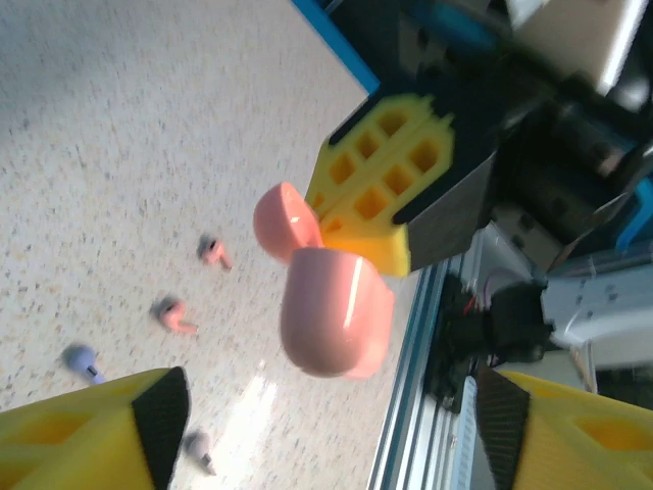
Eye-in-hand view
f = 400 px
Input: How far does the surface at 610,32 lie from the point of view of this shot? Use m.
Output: 0.106
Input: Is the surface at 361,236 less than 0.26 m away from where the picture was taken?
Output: Yes
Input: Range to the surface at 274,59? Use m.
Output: 0.484
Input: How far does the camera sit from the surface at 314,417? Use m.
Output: 0.371
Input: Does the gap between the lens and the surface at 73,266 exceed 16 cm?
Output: Yes
